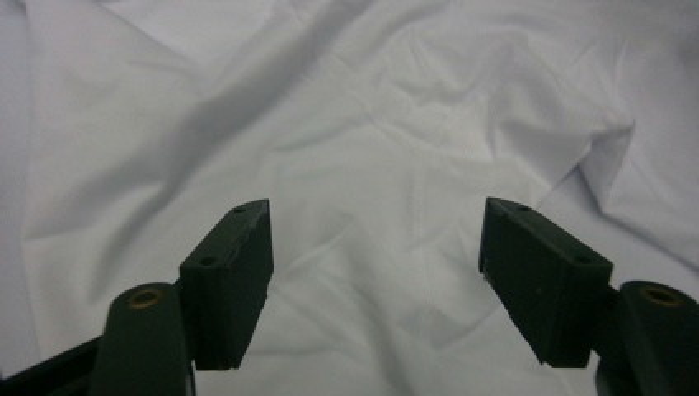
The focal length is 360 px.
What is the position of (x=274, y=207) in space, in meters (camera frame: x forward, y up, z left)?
(0.176, -0.004, 0.037)

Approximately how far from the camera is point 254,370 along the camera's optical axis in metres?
0.15

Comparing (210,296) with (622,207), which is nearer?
(210,296)

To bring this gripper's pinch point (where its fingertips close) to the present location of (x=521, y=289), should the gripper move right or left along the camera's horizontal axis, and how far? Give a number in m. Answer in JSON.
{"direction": "right", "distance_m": 0.031}

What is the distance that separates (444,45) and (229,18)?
0.442 feet

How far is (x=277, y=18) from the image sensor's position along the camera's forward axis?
216mm

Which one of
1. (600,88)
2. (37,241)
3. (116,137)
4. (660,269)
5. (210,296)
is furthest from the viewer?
(600,88)

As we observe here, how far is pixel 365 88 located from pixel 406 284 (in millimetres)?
114

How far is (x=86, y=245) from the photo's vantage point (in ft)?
0.51

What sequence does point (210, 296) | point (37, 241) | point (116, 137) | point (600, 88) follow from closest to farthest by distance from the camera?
point (210, 296) → point (37, 241) → point (116, 137) → point (600, 88)

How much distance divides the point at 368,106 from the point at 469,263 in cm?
10.3

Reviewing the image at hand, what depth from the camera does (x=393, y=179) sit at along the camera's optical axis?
193 millimetres

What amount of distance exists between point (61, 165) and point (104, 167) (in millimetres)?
18

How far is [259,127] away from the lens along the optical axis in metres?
0.19

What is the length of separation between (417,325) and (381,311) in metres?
0.02

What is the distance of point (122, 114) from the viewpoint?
178 millimetres

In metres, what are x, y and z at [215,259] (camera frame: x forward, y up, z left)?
(0.071, -0.012, 0.027)

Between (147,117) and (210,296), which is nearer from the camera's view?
(210,296)

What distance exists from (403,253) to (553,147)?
12.3 centimetres

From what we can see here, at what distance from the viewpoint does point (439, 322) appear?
172 millimetres

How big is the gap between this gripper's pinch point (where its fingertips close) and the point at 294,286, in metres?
0.07

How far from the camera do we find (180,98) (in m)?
0.19

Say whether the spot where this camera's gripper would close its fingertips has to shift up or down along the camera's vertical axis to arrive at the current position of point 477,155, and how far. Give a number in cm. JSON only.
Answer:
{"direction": "up", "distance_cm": 3.2}

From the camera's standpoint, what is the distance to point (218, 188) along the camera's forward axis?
0.571 feet

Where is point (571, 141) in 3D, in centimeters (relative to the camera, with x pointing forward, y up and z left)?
(22.6, 3.6, -14.1)

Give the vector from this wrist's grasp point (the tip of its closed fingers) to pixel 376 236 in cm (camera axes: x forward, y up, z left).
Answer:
(6.7, -1.2, -0.4)

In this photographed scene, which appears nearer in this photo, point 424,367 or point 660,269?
point 424,367
